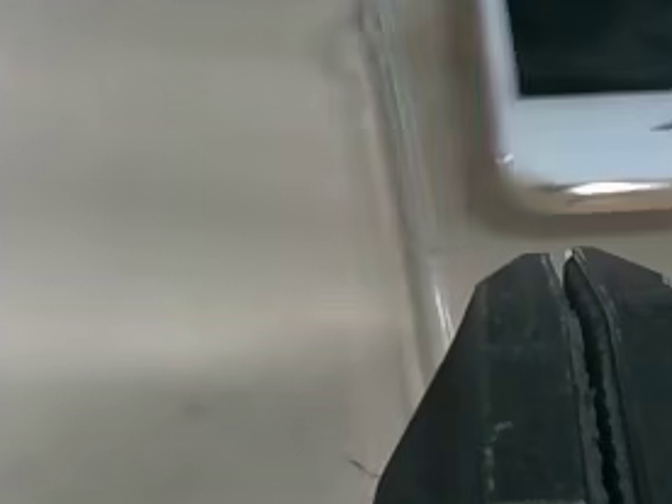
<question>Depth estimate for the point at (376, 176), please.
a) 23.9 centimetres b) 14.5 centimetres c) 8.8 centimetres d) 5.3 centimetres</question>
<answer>b) 14.5 centimetres</answer>
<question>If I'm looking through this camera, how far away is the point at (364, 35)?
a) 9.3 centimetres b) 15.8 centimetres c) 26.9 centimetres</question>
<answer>b) 15.8 centimetres</answer>
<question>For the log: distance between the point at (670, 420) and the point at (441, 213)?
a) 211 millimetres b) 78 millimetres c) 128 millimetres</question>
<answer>b) 78 millimetres</answer>
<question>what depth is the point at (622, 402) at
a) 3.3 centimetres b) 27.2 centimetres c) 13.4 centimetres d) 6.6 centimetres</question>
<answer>d) 6.6 centimetres</answer>
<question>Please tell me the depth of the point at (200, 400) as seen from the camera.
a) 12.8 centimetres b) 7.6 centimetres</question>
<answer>a) 12.8 centimetres</answer>
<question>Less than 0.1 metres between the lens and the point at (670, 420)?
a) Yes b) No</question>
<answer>a) Yes</answer>
